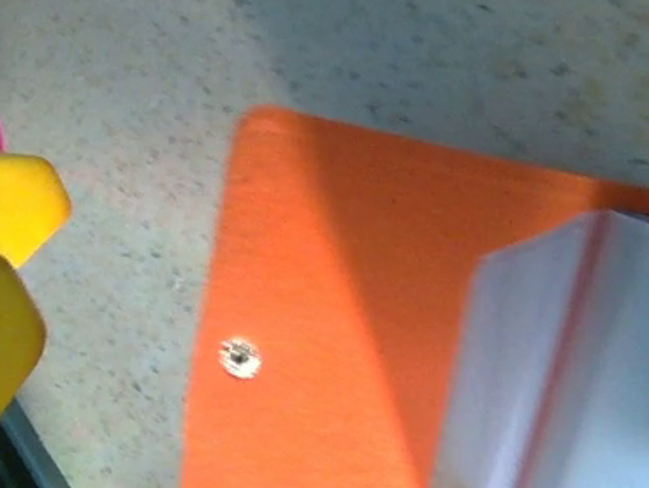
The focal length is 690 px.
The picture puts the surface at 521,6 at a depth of 141 mm.
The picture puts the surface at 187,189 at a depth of 243 mm.
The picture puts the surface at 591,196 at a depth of 128 mm.
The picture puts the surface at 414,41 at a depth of 163 mm.
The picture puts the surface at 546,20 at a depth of 137 mm.
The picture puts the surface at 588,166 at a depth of 130 mm.
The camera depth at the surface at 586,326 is 130 mm.
